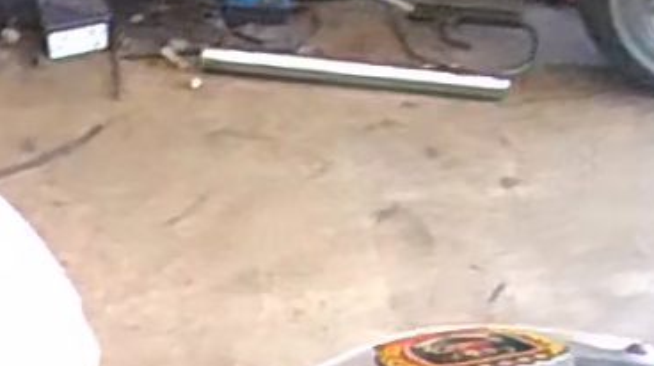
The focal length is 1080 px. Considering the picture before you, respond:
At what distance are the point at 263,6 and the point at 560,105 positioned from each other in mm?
538

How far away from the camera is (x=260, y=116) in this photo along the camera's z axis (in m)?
1.783

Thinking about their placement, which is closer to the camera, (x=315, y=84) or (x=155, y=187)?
(x=155, y=187)

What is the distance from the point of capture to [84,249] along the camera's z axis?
162.1 centimetres

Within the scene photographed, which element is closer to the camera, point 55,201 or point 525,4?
point 55,201

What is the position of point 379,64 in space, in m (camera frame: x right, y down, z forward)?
(0.090, -0.203, 1.862)

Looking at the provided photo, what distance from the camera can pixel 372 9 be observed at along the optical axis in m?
1.910

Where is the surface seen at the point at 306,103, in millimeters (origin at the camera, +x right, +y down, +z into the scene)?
(-35, -133, 1820)

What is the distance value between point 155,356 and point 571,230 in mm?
709

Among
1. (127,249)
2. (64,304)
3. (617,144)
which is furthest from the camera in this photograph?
(617,144)

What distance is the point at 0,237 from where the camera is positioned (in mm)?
1469

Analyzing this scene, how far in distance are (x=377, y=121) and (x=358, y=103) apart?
49 mm

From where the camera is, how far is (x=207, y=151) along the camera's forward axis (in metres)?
1.725

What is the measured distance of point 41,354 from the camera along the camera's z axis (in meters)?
1.388

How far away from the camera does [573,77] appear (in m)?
1.872

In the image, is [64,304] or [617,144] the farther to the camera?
[617,144]

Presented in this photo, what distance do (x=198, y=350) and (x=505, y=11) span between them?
0.842 meters

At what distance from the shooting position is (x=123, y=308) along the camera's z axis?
5.023 feet

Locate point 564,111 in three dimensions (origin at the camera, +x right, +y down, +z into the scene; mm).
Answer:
(397, -121, 1839)

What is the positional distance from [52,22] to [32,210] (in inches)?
14.59

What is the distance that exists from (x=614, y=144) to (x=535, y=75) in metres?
0.181

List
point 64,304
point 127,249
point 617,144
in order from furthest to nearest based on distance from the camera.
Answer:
point 617,144
point 127,249
point 64,304

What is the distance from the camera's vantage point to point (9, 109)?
1.758 metres
